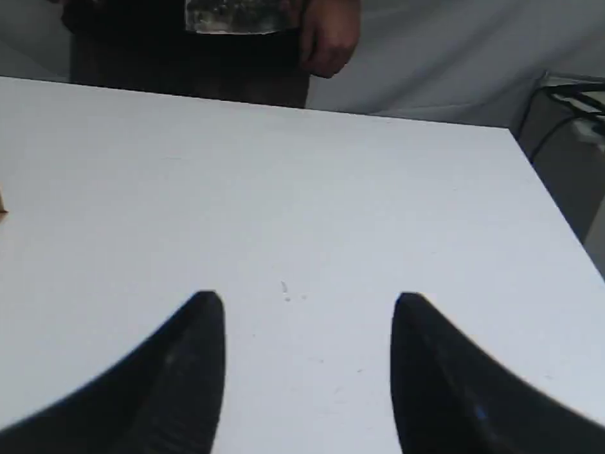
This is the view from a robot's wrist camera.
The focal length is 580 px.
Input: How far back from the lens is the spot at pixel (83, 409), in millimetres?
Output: About 73 mm
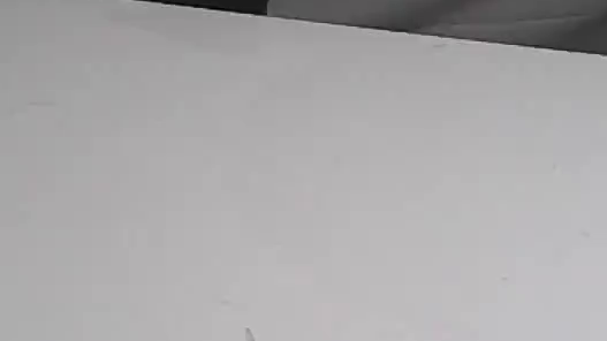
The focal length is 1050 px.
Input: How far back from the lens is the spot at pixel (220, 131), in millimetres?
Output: About 455 mm
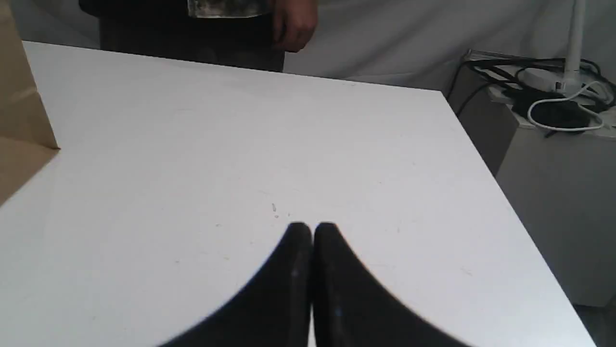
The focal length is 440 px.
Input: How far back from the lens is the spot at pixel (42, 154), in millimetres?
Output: About 344 mm
